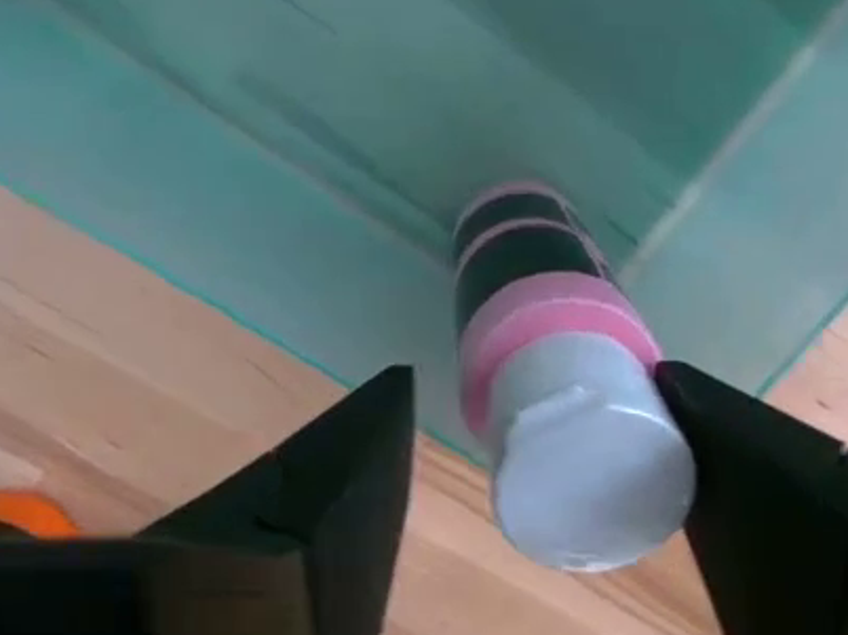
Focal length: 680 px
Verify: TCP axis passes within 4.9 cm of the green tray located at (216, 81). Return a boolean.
False
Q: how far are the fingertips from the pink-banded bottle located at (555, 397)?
2.7 cm
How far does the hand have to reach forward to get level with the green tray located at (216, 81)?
7.4 cm
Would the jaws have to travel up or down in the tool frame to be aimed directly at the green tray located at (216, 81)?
Up
